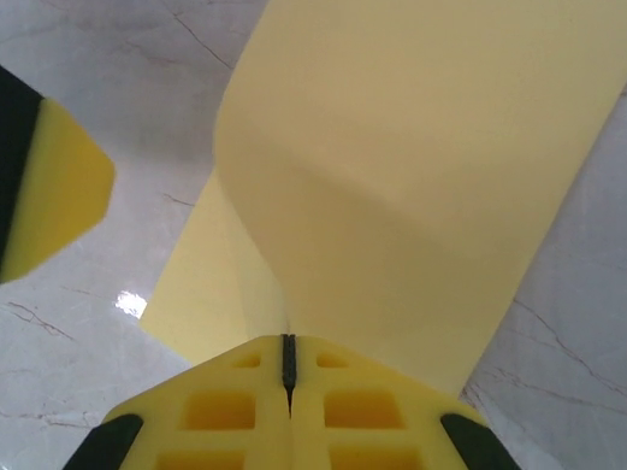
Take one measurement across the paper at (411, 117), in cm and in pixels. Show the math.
Real size: about 10.8 cm
Edges: (250, 39), (566, 194)
Size in the image = sqrt((566 - 250)^2 + (194 - 39)^2) = 352 px
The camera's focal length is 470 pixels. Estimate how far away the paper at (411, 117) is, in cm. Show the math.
Distance = focal length * real size / size in the image = 470 * 10.8 / 352 = 14.4 cm
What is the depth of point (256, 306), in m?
0.15
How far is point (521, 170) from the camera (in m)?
0.13
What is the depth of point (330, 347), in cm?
8.3
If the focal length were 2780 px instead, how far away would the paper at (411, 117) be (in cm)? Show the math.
Distance = focal length * real size / size in the image = 2780 * 10.8 / 352 = 85.3 cm
